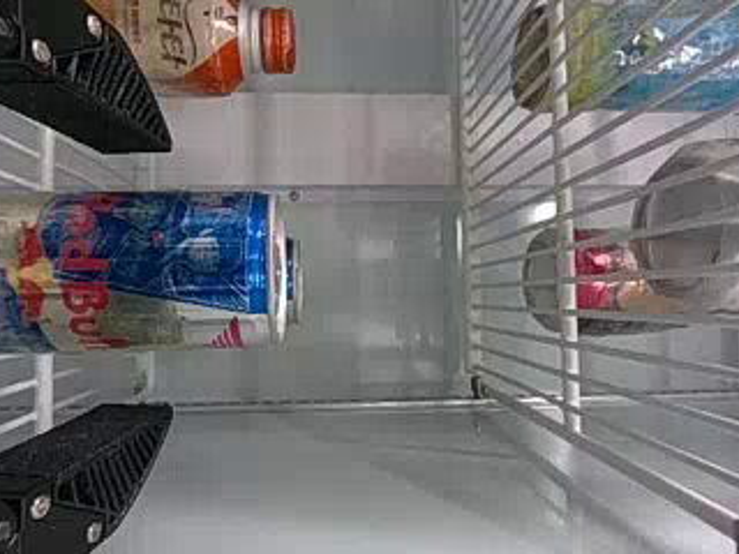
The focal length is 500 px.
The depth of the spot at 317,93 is 440 mm.
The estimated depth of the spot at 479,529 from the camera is 196 mm.
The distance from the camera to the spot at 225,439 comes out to 323 mm.
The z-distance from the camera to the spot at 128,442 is 148 mm.
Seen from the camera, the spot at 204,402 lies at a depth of 408 mm.
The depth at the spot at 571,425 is 271 mm.
